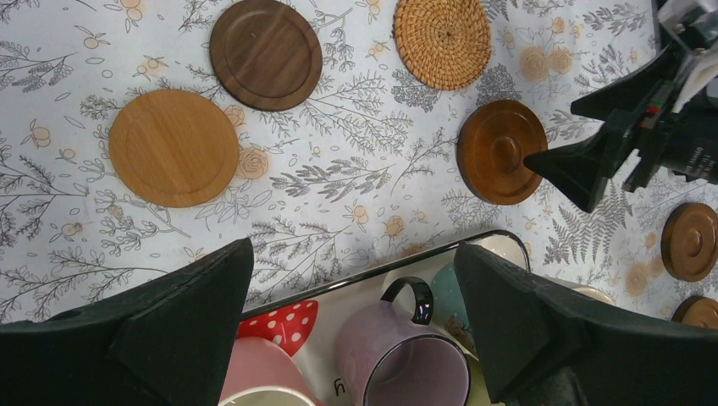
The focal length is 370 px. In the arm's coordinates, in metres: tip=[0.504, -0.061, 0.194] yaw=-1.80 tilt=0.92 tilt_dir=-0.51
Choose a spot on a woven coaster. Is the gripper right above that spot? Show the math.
Woven coaster: pixel (442, 30)
Spot straight below the gripper: (288, 226)
Gap right in the image ≈ 0.144 m
Gap up in the image ≈ 0.188 m
Image right, in the arm's axes = (cos(yaw), sin(yaw)) = (cos(-1.80), sin(-1.80)) = (-0.227, -0.974)
Image up, in the arm's axes = (-sin(yaw), cos(yaw)) = (0.974, -0.227)
Move = gap right × image right + gap up × image up = 0.144 × (-0.227, -0.974) + 0.188 × (0.974, -0.227) = (0.150, -0.183) m
New position = tip + move = (0.504, -0.061) + (0.150, -0.183) = (0.654, -0.244) m
Length of the move = √(0.150² + (-0.183)²) = 0.237 m
Lined up (within 0.02 m)? 0.237 ≥ 0.02, so no
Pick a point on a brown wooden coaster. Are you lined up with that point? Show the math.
Brown wooden coaster: pixel (173, 139)
Spot straight below the gripper: (288, 226)
Gap right in the image ≈ -0.089 m
Gap up in the image ≈ 0.069 m
Image right, in the arm's axes = (cos(yaw), sin(yaw)) = (cos(-1.80), sin(-1.80)) = (-0.227, -0.974)
Image up, in the arm's axes = (-sin(yaw), cos(yaw)) = (0.974, -0.227)
Move = gap right × image right + gap up × image up = -0.089 × (-0.227, -0.974) + 0.069 × (0.974, -0.227) = (0.087, 0.071) m
New position = tip + move = (0.504, -0.061) + (0.087, 0.071) = (0.591, 0.010) m
Length of the move = √(0.087² + 0.071²) = 0.112 m
Lined up (within 0.02 m)? 0.112 ≥ 0.02, so no
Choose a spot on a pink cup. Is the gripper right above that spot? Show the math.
Pink cup: pixel (265, 382)
Spot straight below the gripper: (288, 226)
Gap right in the image ≈ -0.029 m
Gap up in the image ≈ -0.087 m
Image right, in the arm's axes = (cos(yaw), sin(yaw)) = (cos(-1.80), sin(-1.80)) = (-0.227, -0.974)
Image up, in the arm's axes = (-sin(yaw), cos(yaw)) = (0.974, -0.227)
Move = gap right × image right + gap up × image up = -0.029 × (-0.227, -0.974) + (-0.087) × (0.974, -0.227) = (-0.078, 0.048) m
New position = tip + move = (0.504, -0.061) + (-0.078, 0.048) = (0.426, -0.013) m
Length of the move = √((-0.078)² + 0.048²) = 0.092 m
Lined up (within 0.02 m)? 0.092 ≥ 0.02, so no
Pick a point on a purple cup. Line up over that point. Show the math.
Purple cup: pixel (402, 364)
Spot straight below the gripper: (288, 226)
Gap right in the image ≈ 0.105 m
Gap up in the image ≈ -0.132 m
Image right, in the arm's axes = (cos(yaw), sin(yaw)) = (cos(-1.80), sin(-1.80)) = (-0.227, -0.974)
Image up, in the arm's axes = (-sin(yaw), cos(yaw)) = (0.974, -0.227)
Move = gap right × image right + gap up × image up = 0.105 × (-0.227, -0.974) + (-0.132) × (0.974, -0.227) = (-0.152, -0.072) m
New position = tip + move = (0.504, -0.061) + (-0.152, -0.072) = (0.352, -0.133) m
Length of the move = √((-0.152)² + (-0.072)²) = 0.168 m
Lined up before the move (within 0.02 m)? 0.168 ≥ 0.02, so no
